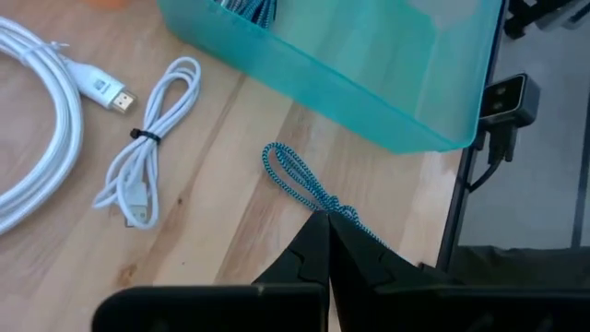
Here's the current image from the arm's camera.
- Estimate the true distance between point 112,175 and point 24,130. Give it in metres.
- Point 112,175 and point 24,130 sit about 0.059 metres from each other.
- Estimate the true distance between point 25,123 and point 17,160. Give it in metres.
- Point 25,123 and point 17,160 sit about 0.024 metres from each other.
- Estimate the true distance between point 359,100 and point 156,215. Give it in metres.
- Point 359,100 and point 156,215 sit about 0.150 metres from each other.
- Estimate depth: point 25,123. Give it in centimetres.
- The depth of point 25,123 is 18.3 centimetres.
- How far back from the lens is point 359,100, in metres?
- Point 359,100 lies at roughly 0.204 metres from the camera.
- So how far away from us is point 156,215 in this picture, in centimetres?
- From where the picture was taken, point 156,215 is about 18.0 centimetres away.
